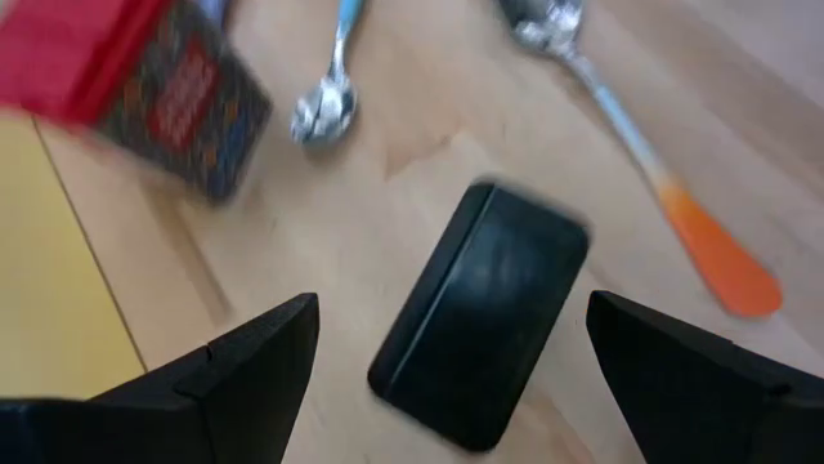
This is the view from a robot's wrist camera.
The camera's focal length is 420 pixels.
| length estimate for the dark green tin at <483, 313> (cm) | 5 |
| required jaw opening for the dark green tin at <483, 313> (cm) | 3 |
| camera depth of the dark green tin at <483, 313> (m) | 0.09 |
